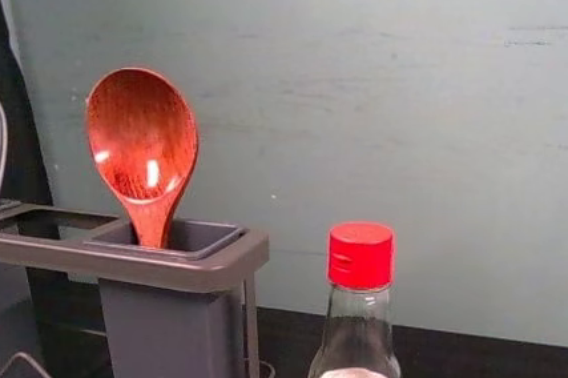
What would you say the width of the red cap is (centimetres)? 2.8 centimeters.
